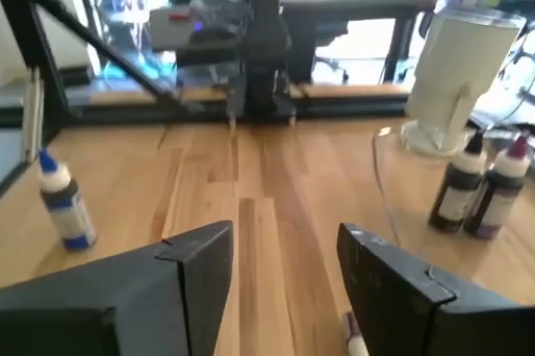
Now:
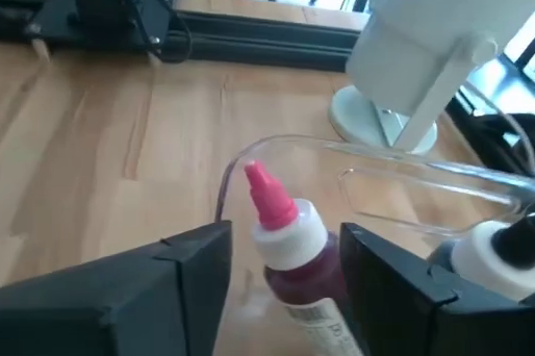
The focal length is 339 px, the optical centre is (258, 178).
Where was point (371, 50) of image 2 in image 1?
[418, 98]
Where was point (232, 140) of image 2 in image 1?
[349, 155]
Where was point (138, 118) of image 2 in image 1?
[296, 150]
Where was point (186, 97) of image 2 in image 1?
[316, 139]
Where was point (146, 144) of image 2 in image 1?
[306, 160]
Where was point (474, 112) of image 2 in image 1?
[487, 128]
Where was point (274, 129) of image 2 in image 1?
[369, 149]
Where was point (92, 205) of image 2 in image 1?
[294, 185]
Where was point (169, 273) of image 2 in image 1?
on the gripper
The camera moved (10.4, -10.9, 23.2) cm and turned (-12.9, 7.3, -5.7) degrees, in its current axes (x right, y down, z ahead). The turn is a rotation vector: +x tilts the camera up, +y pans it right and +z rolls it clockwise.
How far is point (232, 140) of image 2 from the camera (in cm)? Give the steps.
Same point in image 1: (349, 155)
Lens distortion: small
With the camera's turn undone = (349, 155) rotated by (12.9, -7.3, 5.7) degrees = (312, 85)
Parallax in x = 312 − 232 = 80 px
Pixels from centre = 312 − 258 = 54 px
Depth = (focal length × move right − pixels from centre × move ahead) ÷ parallax = (339 × 10.4 − 54 × 23.2) ÷ 80 = (3525.6 − 1252.8) ÷ 80 = 2272.8 ÷ 80 = 28.4 cm
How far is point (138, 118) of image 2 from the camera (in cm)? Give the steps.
Same point in image 1: (296, 150)
Lens distortion: small
With the camera's turn undone = (296, 150) rotated by (12.9, -7.3, 5.7) degrees = (260, 73)
Parallax in x = 260 − 138 = 122 px
Pixels from centre = 260 − 258 = 2 px
Depth = (focal length × move right − pixels from centre × move ahead) ÷ parallax = (339 × 10.4 − 2 × 23.2) ÷ 122 = (3525.6 − 46.4) ÷ 122 = 3479.2 ÷ 122 = 28.5 cm
